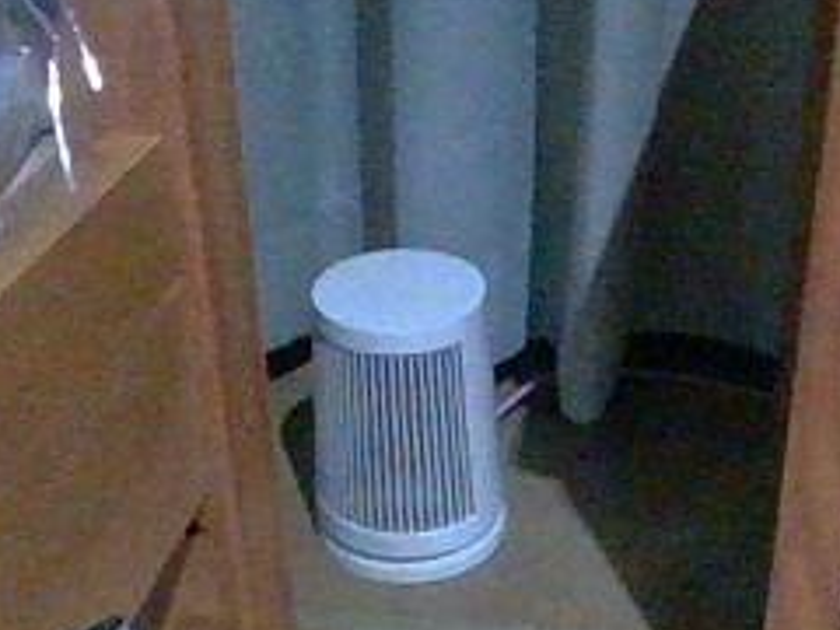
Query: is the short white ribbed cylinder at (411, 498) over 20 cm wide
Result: no
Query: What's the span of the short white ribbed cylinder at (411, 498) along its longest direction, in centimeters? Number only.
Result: 21.9
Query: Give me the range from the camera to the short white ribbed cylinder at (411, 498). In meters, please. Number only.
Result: 0.902
